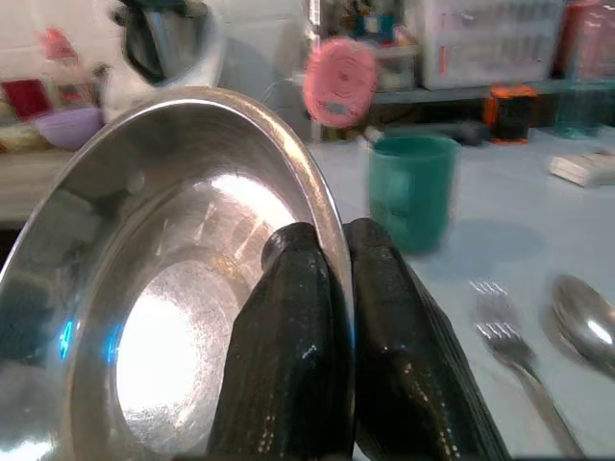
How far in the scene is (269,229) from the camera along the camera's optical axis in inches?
5.17

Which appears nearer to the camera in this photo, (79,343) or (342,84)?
(79,343)

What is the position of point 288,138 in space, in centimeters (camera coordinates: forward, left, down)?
(9.7, 0.5, -2.2)

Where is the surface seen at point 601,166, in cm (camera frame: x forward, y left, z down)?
(46.9, -35.7, -7.3)

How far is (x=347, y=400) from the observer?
0.064 meters

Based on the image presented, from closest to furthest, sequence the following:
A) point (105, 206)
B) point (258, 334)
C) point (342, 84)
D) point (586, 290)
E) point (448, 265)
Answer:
point (258, 334), point (105, 206), point (586, 290), point (448, 265), point (342, 84)

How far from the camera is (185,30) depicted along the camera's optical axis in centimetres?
87.7

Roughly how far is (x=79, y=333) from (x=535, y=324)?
0.260m

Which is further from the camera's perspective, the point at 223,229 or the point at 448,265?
the point at 448,265

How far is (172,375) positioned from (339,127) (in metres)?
0.628

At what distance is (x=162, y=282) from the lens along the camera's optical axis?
160 mm

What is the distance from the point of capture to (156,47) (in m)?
0.847

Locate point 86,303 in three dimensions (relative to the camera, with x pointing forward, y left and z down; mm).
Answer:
(171, 97, 34)

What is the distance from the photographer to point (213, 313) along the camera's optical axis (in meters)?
0.137

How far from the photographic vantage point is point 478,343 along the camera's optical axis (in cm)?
23.7

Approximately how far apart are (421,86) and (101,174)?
71.0cm

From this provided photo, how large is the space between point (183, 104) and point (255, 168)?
0.031 m

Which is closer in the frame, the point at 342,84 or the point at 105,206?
the point at 105,206

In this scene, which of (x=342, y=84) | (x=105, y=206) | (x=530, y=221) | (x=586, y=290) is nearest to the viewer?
(x=105, y=206)

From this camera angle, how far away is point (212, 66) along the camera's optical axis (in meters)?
0.864

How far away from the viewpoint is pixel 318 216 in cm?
8.3

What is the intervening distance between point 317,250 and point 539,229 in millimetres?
375
